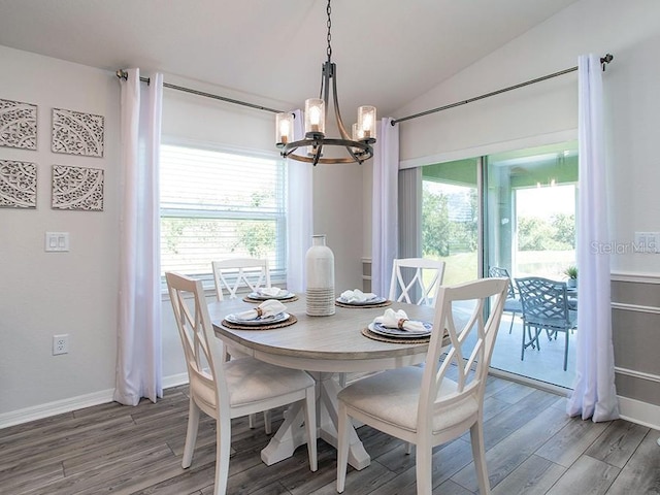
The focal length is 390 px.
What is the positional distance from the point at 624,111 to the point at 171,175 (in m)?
3.24

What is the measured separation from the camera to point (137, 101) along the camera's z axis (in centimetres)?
270

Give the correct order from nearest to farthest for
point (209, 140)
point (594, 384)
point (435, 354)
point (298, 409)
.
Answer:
point (435, 354)
point (298, 409)
point (594, 384)
point (209, 140)

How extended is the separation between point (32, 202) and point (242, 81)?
1.74 meters

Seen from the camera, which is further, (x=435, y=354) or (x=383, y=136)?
(x=383, y=136)

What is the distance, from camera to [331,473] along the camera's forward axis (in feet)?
6.31

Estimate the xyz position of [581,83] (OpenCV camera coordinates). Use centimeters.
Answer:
(163, -107, 253)

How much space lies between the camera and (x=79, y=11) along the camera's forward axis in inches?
88.2

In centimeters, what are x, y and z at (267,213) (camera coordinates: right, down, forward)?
(-58, -31, 362)

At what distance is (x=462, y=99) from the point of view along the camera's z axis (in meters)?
3.43

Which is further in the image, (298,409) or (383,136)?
(383,136)

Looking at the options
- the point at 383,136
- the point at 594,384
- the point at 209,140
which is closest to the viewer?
the point at 594,384

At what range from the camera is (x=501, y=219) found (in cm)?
335

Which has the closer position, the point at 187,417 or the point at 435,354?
the point at 435,354

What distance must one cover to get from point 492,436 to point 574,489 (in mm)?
512

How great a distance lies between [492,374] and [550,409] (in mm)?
660

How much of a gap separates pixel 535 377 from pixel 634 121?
1953 mm

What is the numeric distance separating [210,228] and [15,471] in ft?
6.40

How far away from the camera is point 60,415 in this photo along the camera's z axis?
2568 mm

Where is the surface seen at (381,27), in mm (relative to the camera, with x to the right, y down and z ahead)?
(366, -1580, 2801)

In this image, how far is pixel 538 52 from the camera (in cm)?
294

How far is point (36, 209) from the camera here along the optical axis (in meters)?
2.52

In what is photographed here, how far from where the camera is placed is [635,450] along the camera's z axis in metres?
2.14
